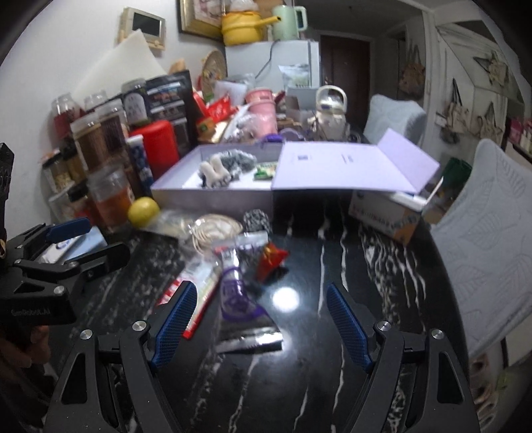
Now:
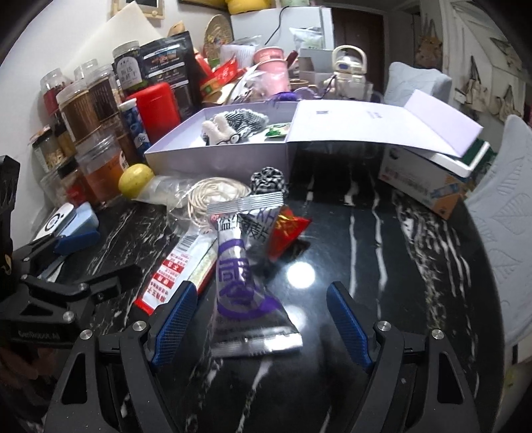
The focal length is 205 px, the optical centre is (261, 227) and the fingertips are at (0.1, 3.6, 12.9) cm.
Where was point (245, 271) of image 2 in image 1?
[242, 288]
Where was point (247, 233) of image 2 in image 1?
[243, 263]
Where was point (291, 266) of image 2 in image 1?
[274, 287]
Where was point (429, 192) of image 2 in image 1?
[390, 223]
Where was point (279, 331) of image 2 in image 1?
[266, 330]
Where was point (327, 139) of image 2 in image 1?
[305, 187]
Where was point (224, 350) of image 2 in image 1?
[225, 347]
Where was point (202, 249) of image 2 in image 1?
[206, 273]
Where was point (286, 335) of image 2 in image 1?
[272, 334]
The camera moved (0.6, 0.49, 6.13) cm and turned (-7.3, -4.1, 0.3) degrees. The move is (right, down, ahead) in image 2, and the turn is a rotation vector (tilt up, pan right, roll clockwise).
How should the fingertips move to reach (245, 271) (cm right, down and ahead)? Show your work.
In image 1: (242, 288)
Lens distortion: small
Without the rotation = (242, 288) rotated by (7.3, 4.1, -0.3) degrees = (257, 260)
Shift in x = 257 − 245 = 12 px
Pixels from centre = 257 − 261 = -4 px
Depth = (focal length × move right − pixels from centre × move ahead) ÷ shift = (205 × 0.6 − (-4) × 6.13) ÷ 12 = (123 − (-24.52)) ÷ 12 = 147.52 ÷ 12 = 12.3 cm
Right of the camera = (x − centre x) × depth ÷ focal length = (245 − 261) × 12.3 ÷ 205 = -1.0 cm
Down from the camera = (y − centre y) × depth ÷ focal length = (271 − 227) × 12.3 ÷ 205 = 2.6 cm
Offset = (right, down, depth) − fingertips = (-1.0, 2.6, 12.3) − (0.1, 3.6, 12.9) = (-1.1, -1.0, -0.6) cm
Between the fingers? maybe
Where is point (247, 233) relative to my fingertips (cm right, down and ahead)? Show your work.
In image 1: (243, 263)
Lens distortion: too large to triangulate
Depth ≈ 14.4 cm
Right of the camera = (x − centre x) × depth ÷ focal length = (247 − 261) × 14.4 ÷ 205 = -1.0 cm
Down from the camera = (y − centre y) × depth ÷ focal length = (233 − 227) × 14.4 ÷ 205 = 0.4 cm
Offset = (right, down, depth) − fingertips = (-1.0, 0.4, 14.4) − (0.1, 3.6, 12.9) = (-1.1, -3.2, 1.5) cm
Between the fingers? no
